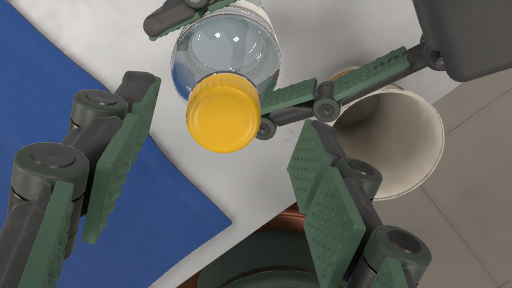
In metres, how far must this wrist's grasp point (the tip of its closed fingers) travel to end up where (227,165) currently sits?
0.301

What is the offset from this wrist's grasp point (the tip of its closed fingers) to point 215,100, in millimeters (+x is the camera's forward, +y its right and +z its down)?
(19, -6, -19)

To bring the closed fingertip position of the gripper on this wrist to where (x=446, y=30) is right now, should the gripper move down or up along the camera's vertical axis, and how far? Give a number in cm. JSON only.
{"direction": "up", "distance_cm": 5.4}

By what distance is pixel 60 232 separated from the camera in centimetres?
8.9

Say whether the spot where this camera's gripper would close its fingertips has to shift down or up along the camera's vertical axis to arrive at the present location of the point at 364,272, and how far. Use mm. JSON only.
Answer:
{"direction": "down", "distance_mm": 32}

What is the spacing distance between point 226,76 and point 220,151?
0.031m

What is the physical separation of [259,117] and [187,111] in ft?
0.096

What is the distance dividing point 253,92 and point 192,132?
30mm

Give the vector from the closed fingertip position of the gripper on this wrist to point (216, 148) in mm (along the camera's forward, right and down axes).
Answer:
(27, -6, 0)

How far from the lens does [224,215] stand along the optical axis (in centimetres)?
48.9

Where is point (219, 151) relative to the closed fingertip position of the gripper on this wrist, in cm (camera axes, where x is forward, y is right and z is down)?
(2.8, -0.5, 0.2)

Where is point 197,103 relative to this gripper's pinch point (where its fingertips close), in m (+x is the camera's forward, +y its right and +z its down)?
(0.019, -0.013, -0.018)

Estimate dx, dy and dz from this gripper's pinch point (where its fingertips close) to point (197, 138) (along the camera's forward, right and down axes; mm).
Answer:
(25, -14, -4)

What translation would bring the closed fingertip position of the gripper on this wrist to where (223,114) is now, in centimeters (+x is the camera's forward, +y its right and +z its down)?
(2.1, -0.3, -1.3)

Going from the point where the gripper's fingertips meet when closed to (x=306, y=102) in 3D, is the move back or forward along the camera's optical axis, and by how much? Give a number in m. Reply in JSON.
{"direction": "forward", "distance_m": 0.107}

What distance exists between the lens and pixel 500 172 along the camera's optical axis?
4.494 feet

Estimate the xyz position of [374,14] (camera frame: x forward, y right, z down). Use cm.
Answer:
(41.4, 10.4, -11.4)

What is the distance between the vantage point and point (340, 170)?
15.4 cm

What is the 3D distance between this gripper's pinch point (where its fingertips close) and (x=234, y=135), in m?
0.026

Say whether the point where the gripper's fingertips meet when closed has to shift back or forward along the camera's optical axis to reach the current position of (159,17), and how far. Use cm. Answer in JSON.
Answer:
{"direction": "forward", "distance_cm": 8.9}
